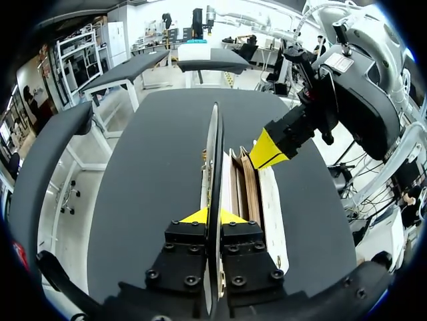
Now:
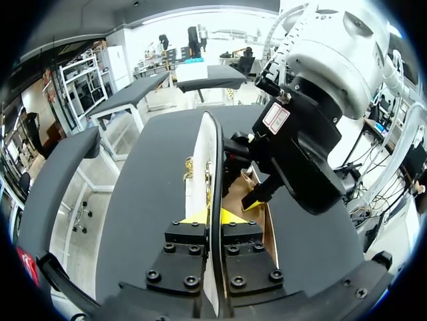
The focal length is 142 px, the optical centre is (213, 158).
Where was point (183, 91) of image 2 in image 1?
[183, 71]
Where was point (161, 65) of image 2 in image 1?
[161, 44]
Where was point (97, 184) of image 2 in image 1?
[87, 162]
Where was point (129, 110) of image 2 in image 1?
[124, 85]
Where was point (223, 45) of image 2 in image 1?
[227, 30]
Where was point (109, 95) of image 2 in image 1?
[105, 71]
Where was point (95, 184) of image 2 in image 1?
[84, 162]
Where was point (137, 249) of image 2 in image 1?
[131, 238]
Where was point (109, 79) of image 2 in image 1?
[106, 55]
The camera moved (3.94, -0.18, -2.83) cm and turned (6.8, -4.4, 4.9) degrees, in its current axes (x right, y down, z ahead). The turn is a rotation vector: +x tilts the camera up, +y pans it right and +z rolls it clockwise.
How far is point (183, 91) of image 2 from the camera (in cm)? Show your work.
Same point in image 1: (183, 71)
Lens distortion: too large to triangulate
Estimated depth ≈ 134.7 cm
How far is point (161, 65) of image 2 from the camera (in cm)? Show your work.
Same point in image 1: (161, 44)
Lens distortion: too large to triangulate
Estimated depth ≈ 401.9 cm
